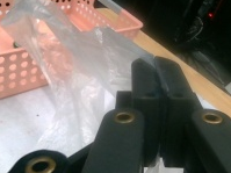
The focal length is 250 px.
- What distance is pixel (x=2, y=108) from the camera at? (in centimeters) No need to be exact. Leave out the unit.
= 34
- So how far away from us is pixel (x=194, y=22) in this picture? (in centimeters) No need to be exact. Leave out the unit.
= 191
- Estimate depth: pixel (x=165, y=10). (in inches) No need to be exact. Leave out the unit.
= 62
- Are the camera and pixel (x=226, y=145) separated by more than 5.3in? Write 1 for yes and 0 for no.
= 0
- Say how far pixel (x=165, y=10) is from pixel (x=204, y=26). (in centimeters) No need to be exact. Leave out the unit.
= 53
